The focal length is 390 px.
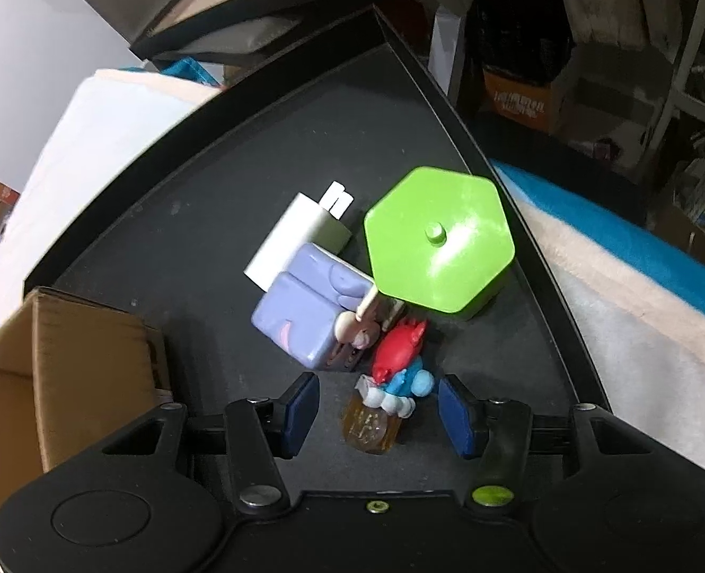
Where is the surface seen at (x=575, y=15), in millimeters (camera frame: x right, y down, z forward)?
(241, -303, 308)

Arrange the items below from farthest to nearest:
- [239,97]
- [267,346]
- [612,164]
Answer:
[612,164] → [239,97] → [267,346]

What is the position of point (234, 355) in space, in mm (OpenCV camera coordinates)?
(-64, 37, 205)

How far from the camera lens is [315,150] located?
217mm

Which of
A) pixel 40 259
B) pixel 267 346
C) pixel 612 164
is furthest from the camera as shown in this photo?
pixel 612 164

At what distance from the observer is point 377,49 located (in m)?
0.219

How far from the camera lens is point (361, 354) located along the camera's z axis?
174 mm

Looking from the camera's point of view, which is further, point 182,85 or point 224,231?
point 182,85

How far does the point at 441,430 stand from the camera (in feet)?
0.518

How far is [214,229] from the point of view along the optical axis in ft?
0.761

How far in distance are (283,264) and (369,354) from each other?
5.6 cm

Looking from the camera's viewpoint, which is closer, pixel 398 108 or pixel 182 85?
pixel 398 108

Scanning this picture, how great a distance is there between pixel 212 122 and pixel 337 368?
0.183 m

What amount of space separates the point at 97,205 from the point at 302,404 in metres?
0.258

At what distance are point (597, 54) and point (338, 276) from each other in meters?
0.678

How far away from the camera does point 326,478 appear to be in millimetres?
170

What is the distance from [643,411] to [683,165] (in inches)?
16.15

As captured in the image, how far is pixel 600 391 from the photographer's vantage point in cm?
11.4

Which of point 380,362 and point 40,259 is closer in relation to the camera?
point 380,362

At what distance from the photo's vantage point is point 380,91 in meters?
0.210

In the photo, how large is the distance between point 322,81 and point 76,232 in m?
0.234

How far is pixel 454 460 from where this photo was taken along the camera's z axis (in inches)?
6.00

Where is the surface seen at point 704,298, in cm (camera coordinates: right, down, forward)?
(15.4, 0.5, 12.3)
